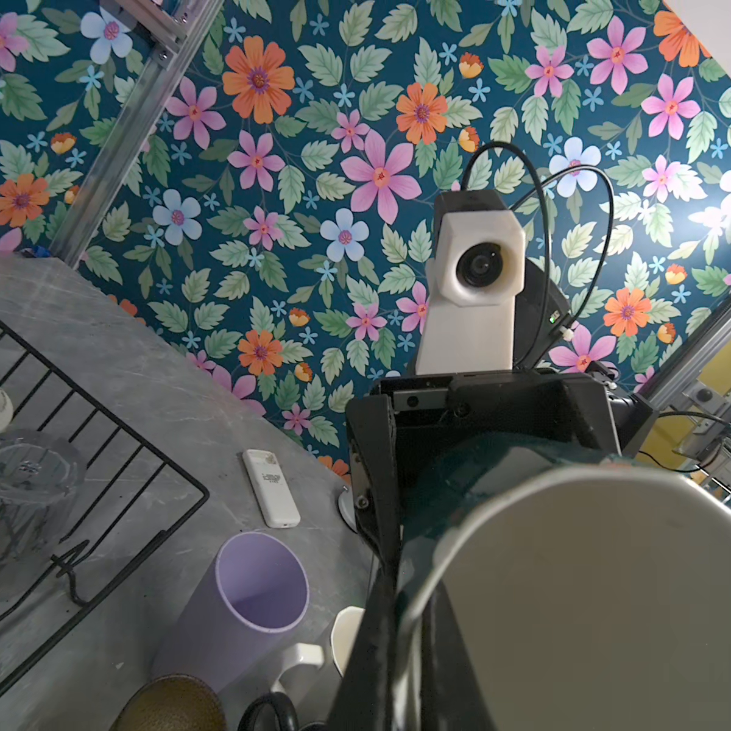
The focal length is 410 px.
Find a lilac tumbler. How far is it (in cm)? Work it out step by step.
Position in the image: (231, 615)
Endpoints: (192, 595), (275, 645)
Span in pixels = sqrt((275 - 192)^2 + (645 - 595)^2) = 97 px
Real span ≈ 7.7 cm
Distance from the camera = focal length * real span / span in pixels = 410 * 7.7 / 97 = 32.5 cm
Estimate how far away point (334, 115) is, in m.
0.696
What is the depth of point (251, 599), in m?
0.389
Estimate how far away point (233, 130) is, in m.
0.702
